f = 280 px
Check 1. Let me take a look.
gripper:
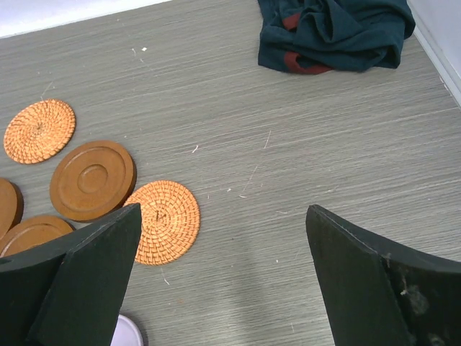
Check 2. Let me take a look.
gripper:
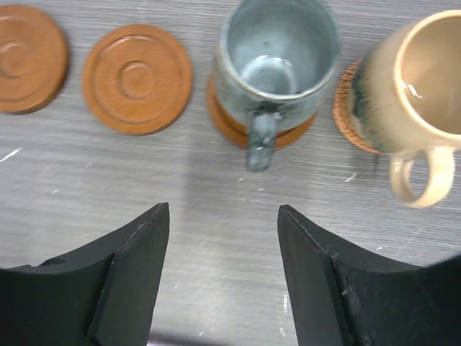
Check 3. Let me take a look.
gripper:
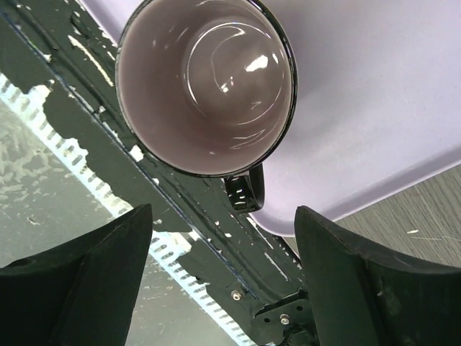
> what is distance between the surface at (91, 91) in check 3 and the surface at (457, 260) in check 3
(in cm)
34.1 centimetres
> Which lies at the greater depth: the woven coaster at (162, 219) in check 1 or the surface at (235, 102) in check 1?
the surface at (235, 102) in check 1
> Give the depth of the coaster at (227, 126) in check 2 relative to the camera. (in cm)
26.7 centimetres
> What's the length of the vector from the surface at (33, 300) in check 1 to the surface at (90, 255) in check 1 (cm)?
2.8 centimetres
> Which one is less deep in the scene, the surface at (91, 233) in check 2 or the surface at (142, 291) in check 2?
the surface at (142, 291) in check 2
